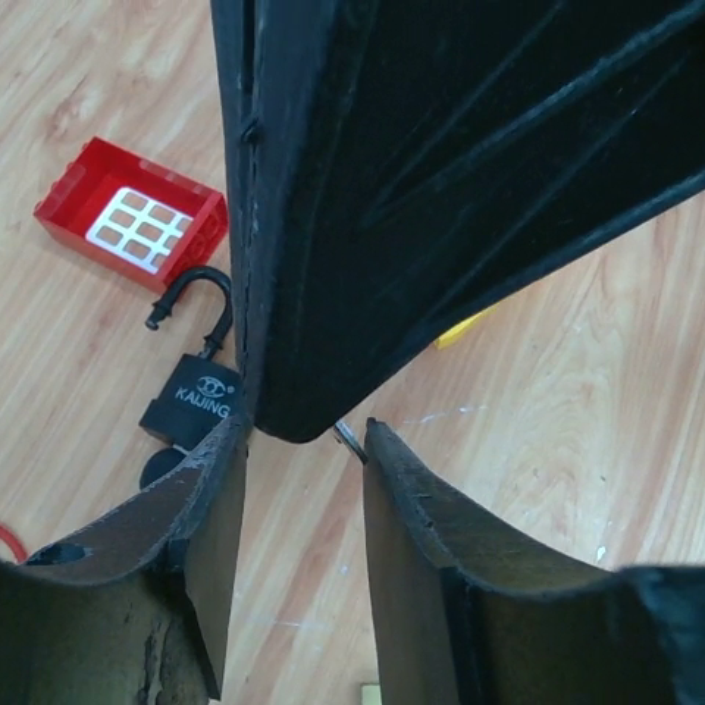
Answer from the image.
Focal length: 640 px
What's the along-axis gap between the gripper tips and the padlock @ column 197, row 400? Reply in plain English.
The approach depth from the fingertips to the padlock @ column 197, row 400 is about 11.3cm.
Side of the padlock @ column 197, row 400 with respect to the end effector: left or right? Reply in plain English.
Relative to the gripper, the padlock @ column 197, row 400 is on the left.
